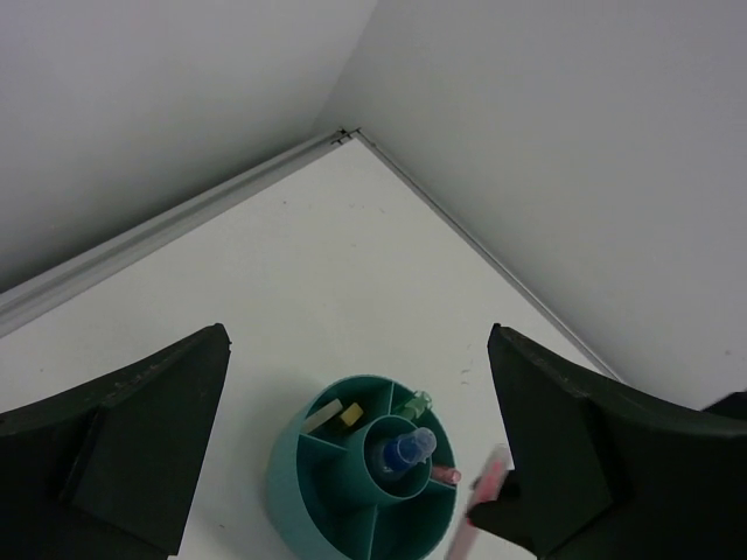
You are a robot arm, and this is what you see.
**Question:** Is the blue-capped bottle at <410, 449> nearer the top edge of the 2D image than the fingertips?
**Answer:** No.

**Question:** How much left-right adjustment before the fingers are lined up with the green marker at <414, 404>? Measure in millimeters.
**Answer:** 40 mm to the right.

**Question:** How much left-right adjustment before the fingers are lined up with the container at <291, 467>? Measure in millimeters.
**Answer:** 57 mm to the left.

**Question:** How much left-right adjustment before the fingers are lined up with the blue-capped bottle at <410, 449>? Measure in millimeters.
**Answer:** 30 mm to the right.

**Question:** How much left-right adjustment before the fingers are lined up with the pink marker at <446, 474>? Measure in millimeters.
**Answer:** 64 mm to the right.

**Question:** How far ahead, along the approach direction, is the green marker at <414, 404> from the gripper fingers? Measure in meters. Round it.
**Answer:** 0.10 m.

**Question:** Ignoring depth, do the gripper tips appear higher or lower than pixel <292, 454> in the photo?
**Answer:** Higher.

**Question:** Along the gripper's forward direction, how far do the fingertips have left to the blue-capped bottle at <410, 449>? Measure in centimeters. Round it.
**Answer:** 3 cm.

